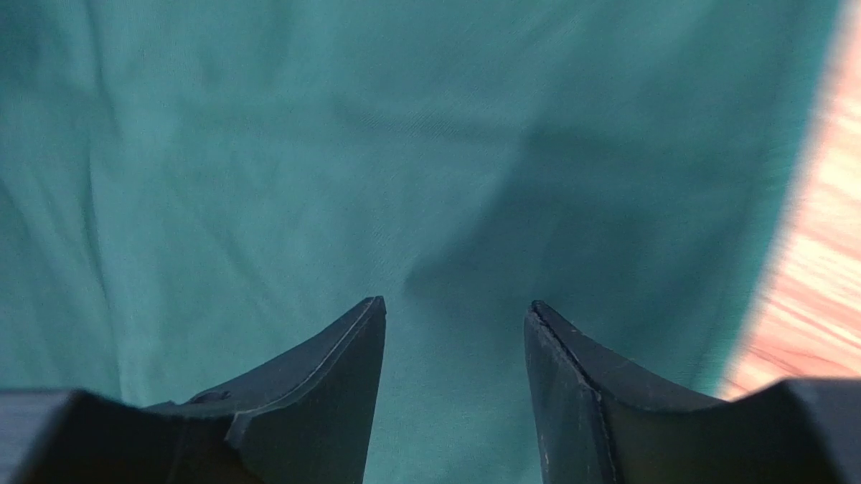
What lateral correction lines the TCP up with the napkin seen at (x=323, y=162)?
1. right 4.3 cm
2. left 4.3 cm
2. left 4.3 cm
Estimate how much forward motion is left before the fingertips draw level with the napkin seen at (x=323, y=162).
1. 2.5 cm
2. 12.1 cm
3. 7.1 cm
4. 4.2 cm
4. 4.2 cm
